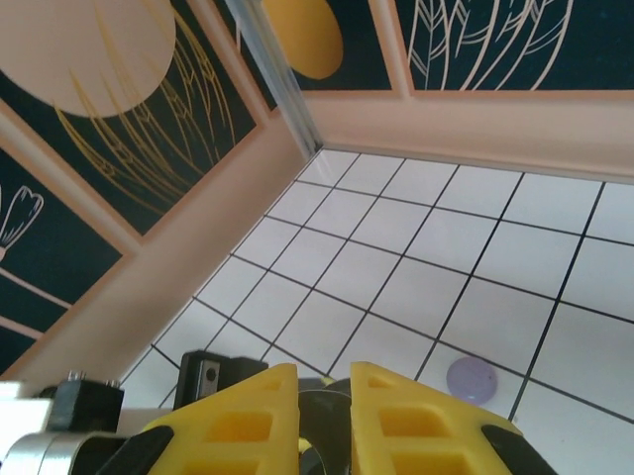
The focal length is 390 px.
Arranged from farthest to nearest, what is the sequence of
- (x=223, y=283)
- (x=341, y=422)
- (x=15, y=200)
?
(x=223, y=283), (x=15, y=200), (x=341, y=422)

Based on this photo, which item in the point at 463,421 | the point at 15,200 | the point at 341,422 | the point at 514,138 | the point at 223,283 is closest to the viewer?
the point at 463,421

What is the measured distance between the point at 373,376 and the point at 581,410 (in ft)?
1.278

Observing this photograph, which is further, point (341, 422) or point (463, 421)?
point (341, 422)

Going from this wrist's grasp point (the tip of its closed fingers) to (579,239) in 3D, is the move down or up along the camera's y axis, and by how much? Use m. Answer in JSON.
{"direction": "up", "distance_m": 0.036}

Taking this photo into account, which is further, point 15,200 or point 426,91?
point 426,91

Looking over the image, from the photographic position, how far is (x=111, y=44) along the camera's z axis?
560mm

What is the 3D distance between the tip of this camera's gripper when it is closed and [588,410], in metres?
0.387

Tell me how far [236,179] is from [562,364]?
23.85 inches

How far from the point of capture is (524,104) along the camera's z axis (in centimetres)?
53.8

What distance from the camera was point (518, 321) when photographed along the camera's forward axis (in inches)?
17.28

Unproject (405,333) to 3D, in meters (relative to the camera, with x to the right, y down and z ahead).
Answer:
(0.110, 0.114, 0.482)

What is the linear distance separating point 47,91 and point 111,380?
0.461 meters

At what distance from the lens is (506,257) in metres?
0.497

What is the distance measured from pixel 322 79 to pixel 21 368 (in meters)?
0.682

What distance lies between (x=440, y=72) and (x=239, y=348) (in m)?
0.505

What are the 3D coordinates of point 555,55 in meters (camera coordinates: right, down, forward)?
(0.291, -0.226, 0.472)

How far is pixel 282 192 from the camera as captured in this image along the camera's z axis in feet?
2.562

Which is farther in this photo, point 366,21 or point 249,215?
point 249,215

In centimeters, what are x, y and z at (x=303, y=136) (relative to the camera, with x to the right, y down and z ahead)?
(-2.9, -23.1, 85.7)

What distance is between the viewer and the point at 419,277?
1.733 feet

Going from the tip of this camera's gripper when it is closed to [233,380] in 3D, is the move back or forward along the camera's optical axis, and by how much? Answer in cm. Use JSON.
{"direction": "forward", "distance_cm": 9.1}

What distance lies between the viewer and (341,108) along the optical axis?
764mm

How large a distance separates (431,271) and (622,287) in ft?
0.680

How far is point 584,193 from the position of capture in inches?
20.26

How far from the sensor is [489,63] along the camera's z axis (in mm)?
527

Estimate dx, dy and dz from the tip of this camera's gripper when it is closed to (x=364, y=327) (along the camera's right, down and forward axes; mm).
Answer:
(60, 77, 418)
